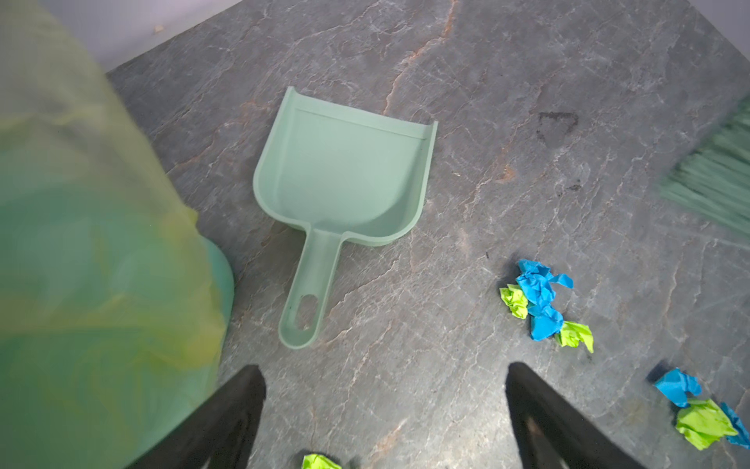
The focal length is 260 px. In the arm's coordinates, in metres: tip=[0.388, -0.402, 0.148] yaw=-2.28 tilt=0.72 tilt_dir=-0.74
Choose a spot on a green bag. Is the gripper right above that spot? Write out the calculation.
Green bag: pixel (81, 243)
Where the gripper would land: (372, 339)
Offset right in the image ~ -0.078 m
Offset up in the image ~ 0.040 m
Image right, in the arm's axes = (cos(yaw), sin(yaw)) = (cos(-2.28), sin(-2.28)) = (-0.651, -0.759)
Image up, in the arm's axes = (-sin(yaw), cos(yaw)) = (0.759, -0.651)
Move = offset right * image right + offset up * image up = -0.078 * (-0.651, -0.759) + 0.040 * (0.759, -0.651) = (0.081, 0.033) m
Target = tip + move = (0.388, -0.402) + (0.081, 0.033) = (0.469, -0.369) m
Length of the move = sqrt(0.081**2 + 0.033**2) = 0.087 m
Lined up (within 0.02 m)? 0.087 >= 0.02, so no
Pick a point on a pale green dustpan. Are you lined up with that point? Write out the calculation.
Pale green dustpan: pixel (345, 174)
Where the gripper would land: (372, 339)
Offset right in the image ~ -0.026 m
Offset up in the image ~ 0.136 m
Image right, in the arm's axes = (cos(yaw), sin(yaw)) = (cos(-2.28), sin(-2.28)) = (-0.651, -0.759)
Image up, in the arm's axes = (-sin(yaw), cos(yaw)) = (0.759, -0.651)
Move = offset right * image right + offset up * image up = -0.026 * (-0.651, -0.759) + 0.136 * (0.759, -0.651) = (0.120, -0.069) m
Target = tip + move = (0.388, -0.402) + (0.120, -0.069) = (0.508, -0.471) m
Length of the move = sqrt(0.120**2 + (-0.069)**2) = 0.138 m
Lined up (within 0.02 m)? 0.138 >= 0.02, so no
